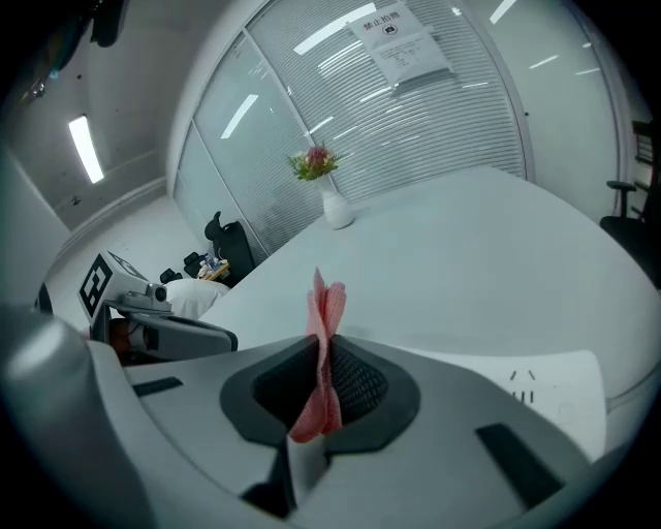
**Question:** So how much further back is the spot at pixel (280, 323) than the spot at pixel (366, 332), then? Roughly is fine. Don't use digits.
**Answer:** four inches

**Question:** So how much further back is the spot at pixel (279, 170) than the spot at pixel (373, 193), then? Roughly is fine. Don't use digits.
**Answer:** nine inches

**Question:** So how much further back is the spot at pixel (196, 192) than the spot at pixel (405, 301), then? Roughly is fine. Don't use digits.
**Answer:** sixty-six inches

